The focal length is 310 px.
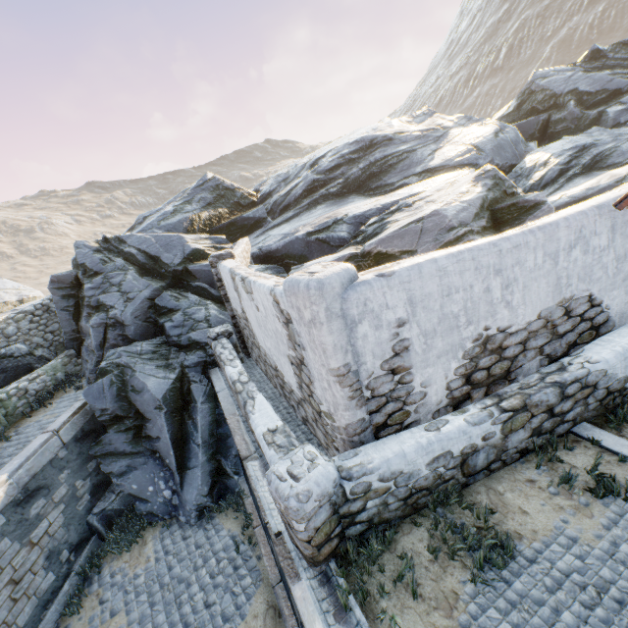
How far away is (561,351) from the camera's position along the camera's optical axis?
475 cm

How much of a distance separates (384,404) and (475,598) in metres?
2.03

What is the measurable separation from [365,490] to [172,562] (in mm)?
7084

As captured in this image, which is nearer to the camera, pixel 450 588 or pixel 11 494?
pixel 450 588

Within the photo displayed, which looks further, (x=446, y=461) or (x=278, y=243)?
(x=278, y=243)

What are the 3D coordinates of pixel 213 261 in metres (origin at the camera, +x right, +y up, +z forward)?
(-2.75, 1.43, 8.58)

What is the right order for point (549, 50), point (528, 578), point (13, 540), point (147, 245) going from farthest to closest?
1. point (549, 50)
2. point (147, 245)
3. point (13, 540)
4. point (528, 578)

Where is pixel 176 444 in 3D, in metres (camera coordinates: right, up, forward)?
(-3.97, -3.77, 9.05)

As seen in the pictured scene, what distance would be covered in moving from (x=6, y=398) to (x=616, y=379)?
1492 centimetres

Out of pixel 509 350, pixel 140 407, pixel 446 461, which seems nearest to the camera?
pixel 446 461

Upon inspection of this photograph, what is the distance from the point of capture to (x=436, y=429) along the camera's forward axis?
4020 millimetres

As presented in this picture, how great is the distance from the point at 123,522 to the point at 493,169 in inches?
567

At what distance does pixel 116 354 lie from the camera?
9.53m

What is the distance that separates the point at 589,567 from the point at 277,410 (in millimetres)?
5155

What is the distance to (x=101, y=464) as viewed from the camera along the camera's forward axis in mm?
9117

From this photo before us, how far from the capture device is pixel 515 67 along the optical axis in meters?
70.3

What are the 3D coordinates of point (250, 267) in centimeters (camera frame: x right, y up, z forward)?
(-246, 181, 1219)

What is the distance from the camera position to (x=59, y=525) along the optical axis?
7910mm

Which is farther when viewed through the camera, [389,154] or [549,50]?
[549,50]

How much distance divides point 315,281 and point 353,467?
2.27 m

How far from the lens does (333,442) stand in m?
4.50

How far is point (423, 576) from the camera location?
342cm

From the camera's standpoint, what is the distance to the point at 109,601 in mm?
7328
